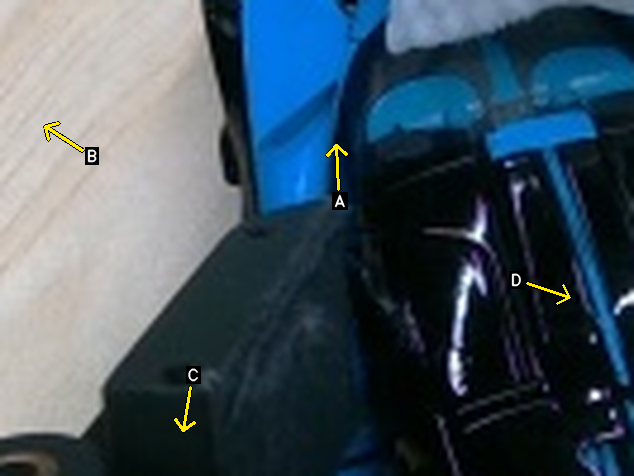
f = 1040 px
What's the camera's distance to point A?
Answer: 0.103 m
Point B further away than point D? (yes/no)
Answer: yes
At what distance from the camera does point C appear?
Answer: 0.068 m
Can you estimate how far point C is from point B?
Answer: 0.098 m
